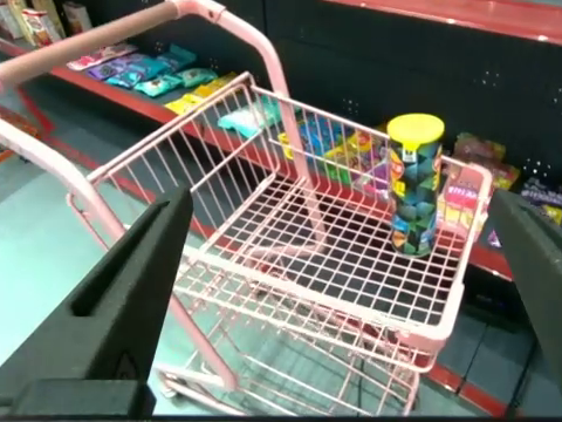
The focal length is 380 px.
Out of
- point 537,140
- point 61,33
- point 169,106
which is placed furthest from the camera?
point 61,33

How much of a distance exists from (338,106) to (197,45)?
0.579m

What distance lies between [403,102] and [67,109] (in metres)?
1.878

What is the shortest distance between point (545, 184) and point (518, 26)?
0.463 meters

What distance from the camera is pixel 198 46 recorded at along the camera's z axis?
1332mm

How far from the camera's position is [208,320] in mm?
1145

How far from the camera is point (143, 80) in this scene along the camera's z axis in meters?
1.308

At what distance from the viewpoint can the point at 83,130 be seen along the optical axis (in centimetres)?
195.9

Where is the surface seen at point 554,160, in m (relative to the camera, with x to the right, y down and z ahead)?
(0.612, -0.115, 0.798)

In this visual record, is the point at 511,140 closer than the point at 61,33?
Yes

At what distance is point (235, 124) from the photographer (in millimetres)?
1034

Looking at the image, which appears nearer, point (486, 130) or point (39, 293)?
point (486, 130)

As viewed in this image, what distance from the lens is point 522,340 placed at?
95.1 centimetres

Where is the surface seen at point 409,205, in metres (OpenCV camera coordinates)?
(0.178, -0.007, 0.515)

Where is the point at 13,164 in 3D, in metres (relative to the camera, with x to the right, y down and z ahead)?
(-1.290, -0.223, 1.952)

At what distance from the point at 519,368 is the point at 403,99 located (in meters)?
0.749

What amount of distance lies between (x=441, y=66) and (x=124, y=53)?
3.817ft

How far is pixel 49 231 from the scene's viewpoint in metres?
1.619

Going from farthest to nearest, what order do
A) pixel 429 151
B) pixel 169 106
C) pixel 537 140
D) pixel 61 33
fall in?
pixel 61 33 > pixel 169 106 > pixel 537 140 > pixel 429 151

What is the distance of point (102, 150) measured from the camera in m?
1.818

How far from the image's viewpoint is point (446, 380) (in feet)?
3.021

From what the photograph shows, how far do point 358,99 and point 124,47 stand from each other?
100.4cm

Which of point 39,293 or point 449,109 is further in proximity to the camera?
point 39,293
